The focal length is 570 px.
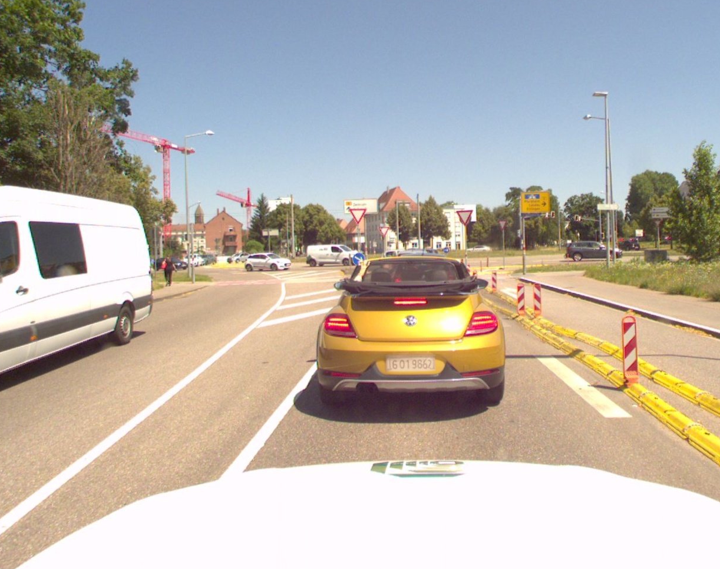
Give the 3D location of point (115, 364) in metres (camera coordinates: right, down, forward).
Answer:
(-3.52, 1.13, 8.84)

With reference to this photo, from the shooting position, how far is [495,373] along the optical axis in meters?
5.10

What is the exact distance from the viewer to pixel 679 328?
32.7 ft

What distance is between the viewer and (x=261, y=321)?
1328cm

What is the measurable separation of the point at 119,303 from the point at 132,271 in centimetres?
83

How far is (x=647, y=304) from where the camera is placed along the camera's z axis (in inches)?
512

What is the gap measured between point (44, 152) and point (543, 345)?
20975mm

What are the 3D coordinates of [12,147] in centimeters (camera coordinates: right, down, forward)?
(-1219, -486, 2113)

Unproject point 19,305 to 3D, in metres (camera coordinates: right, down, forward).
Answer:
(-4.16, 0.22, 7.52)

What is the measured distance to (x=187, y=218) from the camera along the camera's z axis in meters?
39.7

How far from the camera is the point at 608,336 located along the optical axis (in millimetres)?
9312

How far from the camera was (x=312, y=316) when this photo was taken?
13.5 meters

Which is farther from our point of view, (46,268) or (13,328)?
(46,268)

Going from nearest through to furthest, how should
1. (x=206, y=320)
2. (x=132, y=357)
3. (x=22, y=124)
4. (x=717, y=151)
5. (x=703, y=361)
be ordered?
(x=703, y=361)
(x=132, y=357)
(x=206, y=320)
(x=22, y=124)
(x=717, y=151)

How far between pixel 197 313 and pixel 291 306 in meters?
2.51

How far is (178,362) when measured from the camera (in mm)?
8591

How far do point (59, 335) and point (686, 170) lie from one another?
92.5 ft

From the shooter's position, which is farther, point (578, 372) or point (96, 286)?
point (96, 286)

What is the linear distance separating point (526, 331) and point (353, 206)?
21118mm

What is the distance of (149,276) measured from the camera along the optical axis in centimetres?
1207

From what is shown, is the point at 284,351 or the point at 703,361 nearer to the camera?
the point at 703,361

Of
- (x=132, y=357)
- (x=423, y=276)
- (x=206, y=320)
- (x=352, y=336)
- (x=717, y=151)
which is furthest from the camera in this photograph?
(x=717, y=151)

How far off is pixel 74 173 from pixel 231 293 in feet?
24.6
